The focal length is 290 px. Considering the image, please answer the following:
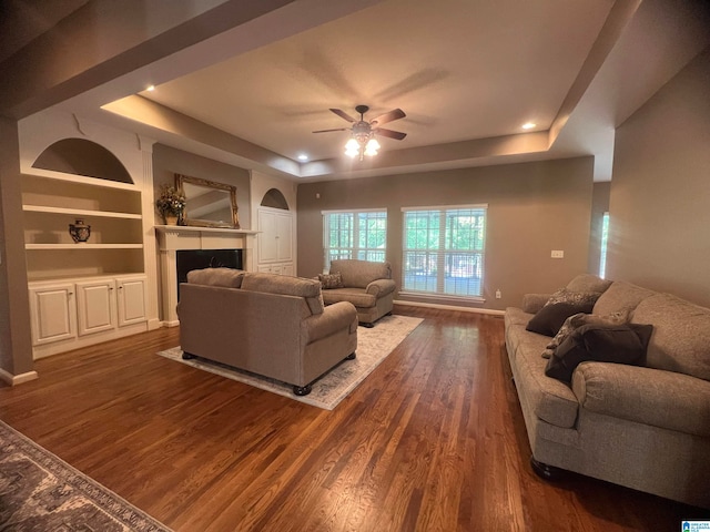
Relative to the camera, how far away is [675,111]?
2.32m

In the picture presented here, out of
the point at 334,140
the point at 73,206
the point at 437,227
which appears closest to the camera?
the point at 73,206

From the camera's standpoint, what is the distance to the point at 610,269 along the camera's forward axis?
3.46 meters

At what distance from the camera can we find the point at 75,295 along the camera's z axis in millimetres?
3336

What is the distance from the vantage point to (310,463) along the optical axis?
172cm

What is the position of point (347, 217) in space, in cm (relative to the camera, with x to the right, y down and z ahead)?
(-16, -108, 654)

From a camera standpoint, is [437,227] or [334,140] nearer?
[334,140]

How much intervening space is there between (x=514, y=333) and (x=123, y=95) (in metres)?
4.32

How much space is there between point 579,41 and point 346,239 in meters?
4.83

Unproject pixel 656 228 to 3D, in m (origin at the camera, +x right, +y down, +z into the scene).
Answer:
(2.66, -0.33, 2.59)

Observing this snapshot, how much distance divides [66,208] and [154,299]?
1.47 m

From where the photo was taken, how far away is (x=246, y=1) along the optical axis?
4.78ft

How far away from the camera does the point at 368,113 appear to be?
3.76m

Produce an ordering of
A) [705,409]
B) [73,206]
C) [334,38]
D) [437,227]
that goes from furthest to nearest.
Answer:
[437,227]
[73,206]
[334,38]
[705,409]

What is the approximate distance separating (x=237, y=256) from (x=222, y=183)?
4.39 feet

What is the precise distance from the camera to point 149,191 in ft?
13.3

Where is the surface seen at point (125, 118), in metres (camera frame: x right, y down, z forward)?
(-2.62, -1.69, 3.35)

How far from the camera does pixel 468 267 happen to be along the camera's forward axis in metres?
5.48

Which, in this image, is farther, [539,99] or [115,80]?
[539,99]

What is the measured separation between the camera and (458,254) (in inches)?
218

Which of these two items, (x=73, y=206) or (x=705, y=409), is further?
(x=73, y=206)

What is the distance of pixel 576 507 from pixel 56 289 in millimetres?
4747

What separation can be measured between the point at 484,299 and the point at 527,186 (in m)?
2.08
